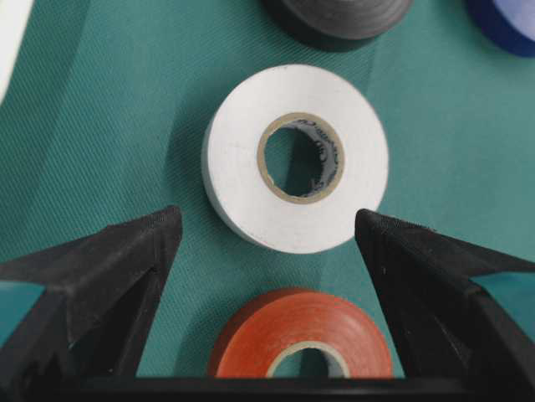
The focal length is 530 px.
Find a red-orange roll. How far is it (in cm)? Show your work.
Location: (285, 322)
Edge pixels: (221, 332), (380, 332)
Size in the image = 380 - 221 = 159 px
Real size ~ 6.4 cm
Depth = focal length * real size / size in the image = 530 * 6.4 / 159 = 21.3 cm
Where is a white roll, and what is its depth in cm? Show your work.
Location: (305, 98)
Edge pixels: (235, 231), (355, 89)
Size in the image = sqrt((355 - 235)**2 + (231 - 89)**2) = 186 px
Real size ~ 7.7 cm
Depth = focal length * real size / size in the image = 530 * 7.7 / 186 = 21.9 cm
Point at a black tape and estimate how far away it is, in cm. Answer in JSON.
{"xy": [333, 25], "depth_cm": 22.2}
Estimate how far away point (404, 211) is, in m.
0.243
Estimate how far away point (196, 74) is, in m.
0.222
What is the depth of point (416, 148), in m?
0.248
